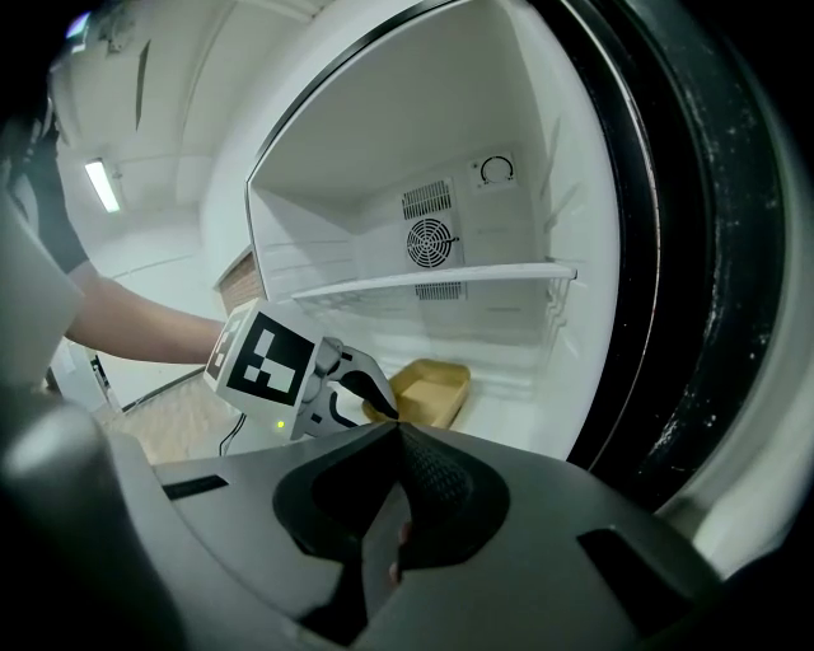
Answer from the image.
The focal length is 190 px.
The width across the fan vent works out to 8.0 cm.
